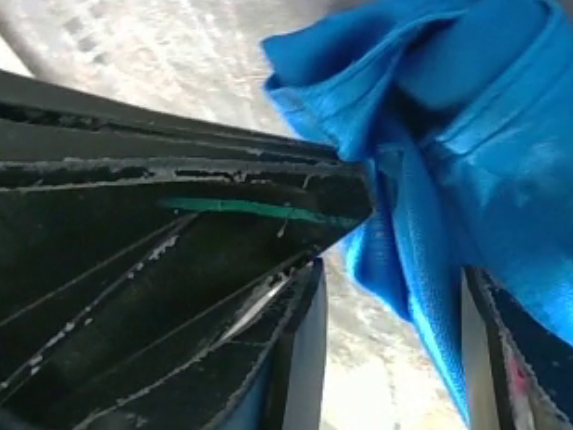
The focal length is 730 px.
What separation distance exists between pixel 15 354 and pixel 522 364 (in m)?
0.077

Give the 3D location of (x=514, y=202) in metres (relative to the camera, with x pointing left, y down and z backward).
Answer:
(-0.043, -0.002, -0.132)

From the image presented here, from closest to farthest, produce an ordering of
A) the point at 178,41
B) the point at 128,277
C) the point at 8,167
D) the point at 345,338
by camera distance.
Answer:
the point at 8,167 < the point at 128,277 < the point at 178,41 < the point at 345,338

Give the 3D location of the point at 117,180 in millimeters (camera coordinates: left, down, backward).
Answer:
(24, -5, -111)

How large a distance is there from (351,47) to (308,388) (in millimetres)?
64

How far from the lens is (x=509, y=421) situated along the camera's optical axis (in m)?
0.078

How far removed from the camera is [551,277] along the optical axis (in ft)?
0.439

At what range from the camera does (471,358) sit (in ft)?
0.375

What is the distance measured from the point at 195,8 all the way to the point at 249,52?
0.022 m

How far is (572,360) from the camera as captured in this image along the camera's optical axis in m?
0.092

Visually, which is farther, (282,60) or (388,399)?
(388,399)

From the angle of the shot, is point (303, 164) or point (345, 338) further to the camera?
point (345, 338)

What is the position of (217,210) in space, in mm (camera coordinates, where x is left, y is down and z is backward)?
(11, -1, -125)

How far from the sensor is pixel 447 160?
136 millimetres

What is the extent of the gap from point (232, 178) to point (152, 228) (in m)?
0.015

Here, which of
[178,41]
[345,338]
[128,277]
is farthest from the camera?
[345,338]

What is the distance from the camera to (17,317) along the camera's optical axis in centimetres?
12.0

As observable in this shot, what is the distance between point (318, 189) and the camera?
0.434 feet

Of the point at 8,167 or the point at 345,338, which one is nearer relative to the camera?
the point at 8,167

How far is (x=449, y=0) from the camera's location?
123 mm

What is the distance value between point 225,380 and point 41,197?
0.132 feet

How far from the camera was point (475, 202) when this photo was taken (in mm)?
137

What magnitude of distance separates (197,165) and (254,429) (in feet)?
0.166
